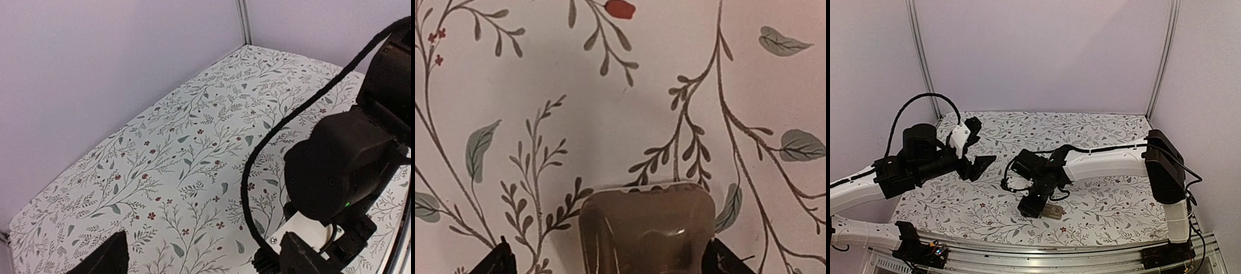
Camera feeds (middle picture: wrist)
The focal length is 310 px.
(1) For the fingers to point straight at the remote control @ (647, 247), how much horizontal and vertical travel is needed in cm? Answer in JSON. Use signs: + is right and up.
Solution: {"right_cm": 1.3, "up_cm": 0.4}
